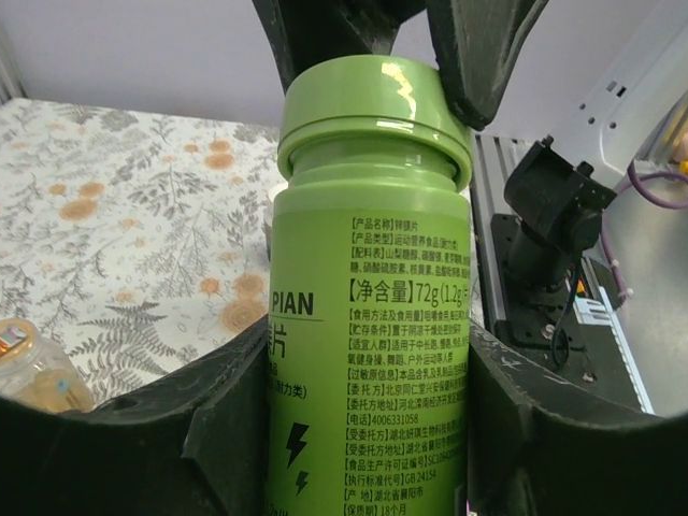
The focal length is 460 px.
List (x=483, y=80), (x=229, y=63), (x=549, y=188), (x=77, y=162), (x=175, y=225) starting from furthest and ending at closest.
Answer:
(x=229, y=63) > (x=77, y=162) > (x=175, y=225) > (x=549, y=188) > (x=483, y=80)

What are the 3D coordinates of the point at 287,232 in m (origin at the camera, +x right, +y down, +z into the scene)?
(-0.012, -0.006, 0.104)

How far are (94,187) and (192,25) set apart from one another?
277 millimetres

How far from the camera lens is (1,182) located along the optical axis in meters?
0.594

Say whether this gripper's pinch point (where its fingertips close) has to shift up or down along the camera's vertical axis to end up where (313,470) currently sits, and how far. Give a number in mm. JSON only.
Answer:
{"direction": "down", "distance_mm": 23}

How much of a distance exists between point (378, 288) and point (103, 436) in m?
0.056

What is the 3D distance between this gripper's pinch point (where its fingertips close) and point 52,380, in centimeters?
28.3

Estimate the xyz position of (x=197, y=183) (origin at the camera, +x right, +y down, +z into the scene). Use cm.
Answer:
(-18.8, -9.6, 60.9)

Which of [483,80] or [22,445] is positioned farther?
[483,80]

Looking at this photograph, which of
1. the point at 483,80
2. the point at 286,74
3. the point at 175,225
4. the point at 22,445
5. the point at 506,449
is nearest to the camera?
the point at 22,445

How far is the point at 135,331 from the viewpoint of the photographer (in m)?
0.436

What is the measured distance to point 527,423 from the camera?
7.1 centimetres

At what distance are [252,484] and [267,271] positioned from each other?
400 millimetres

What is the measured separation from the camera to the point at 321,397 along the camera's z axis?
9.4 centimetres

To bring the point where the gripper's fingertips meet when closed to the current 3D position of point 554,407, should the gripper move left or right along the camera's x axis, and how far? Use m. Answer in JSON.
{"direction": "right", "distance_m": 0.025}

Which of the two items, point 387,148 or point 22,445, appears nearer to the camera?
point 22,445

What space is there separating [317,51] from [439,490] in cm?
12.4

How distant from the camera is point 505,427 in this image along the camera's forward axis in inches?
3.30

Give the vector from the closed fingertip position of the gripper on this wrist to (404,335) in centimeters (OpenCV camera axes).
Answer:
(0.5, -0.5, -5.6)

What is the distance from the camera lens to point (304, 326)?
0.318ft

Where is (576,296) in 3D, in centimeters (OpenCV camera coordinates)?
(25.2, 4.1, 48.3)

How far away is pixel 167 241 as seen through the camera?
1.730 ft

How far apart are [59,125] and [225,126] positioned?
236 millimetres

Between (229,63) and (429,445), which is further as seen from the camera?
(229,63)

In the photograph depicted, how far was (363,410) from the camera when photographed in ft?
0.300

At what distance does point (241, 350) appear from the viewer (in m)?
0.106

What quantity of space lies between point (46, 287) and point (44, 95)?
0.469 m
